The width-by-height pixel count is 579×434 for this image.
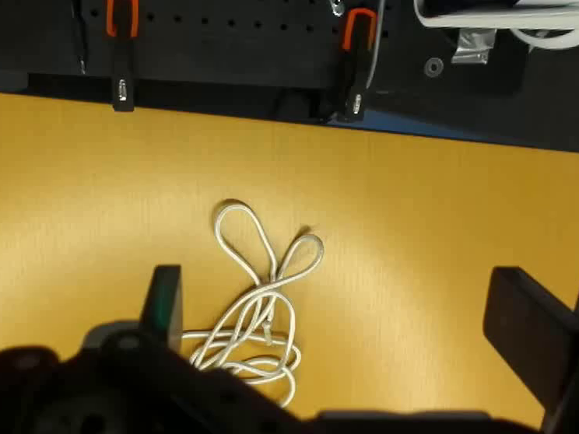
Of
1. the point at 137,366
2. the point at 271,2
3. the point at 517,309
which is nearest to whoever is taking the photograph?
the point at 137,366

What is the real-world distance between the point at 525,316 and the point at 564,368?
0.055 feet

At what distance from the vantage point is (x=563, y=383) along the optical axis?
131 millimetres

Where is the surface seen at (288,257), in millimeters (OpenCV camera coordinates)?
(-2, 45, 627)

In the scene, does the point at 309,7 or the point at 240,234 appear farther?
the point at 240,234

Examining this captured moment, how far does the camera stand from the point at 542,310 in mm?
140

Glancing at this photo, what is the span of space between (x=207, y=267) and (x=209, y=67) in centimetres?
21.2

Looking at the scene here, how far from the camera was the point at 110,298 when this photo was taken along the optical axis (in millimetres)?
603

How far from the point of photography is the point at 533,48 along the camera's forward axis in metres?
0.623

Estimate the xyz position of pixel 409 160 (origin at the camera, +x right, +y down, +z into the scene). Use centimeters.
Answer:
(12.6, -6.0, 62.5)

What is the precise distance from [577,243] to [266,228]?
0.364m

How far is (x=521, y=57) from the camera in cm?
61.1

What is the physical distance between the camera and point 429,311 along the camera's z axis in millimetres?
687

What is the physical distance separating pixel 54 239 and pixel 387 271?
14.39 inches

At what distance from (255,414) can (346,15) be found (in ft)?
1.722

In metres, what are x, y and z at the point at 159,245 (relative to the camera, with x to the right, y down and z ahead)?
(-0.139, 0.030, 0.598)

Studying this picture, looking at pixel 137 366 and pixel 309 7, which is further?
pixel 309 7

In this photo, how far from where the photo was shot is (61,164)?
552mm

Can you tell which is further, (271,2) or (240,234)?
(240,234)

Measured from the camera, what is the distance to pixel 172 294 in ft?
0.447

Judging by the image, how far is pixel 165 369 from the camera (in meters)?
0.104

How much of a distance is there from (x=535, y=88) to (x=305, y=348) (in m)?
0.379

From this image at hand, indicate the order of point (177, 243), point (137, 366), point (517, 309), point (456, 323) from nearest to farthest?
point (137, 366)
point (517, 309)
point (177, 243)
point (456, 323)
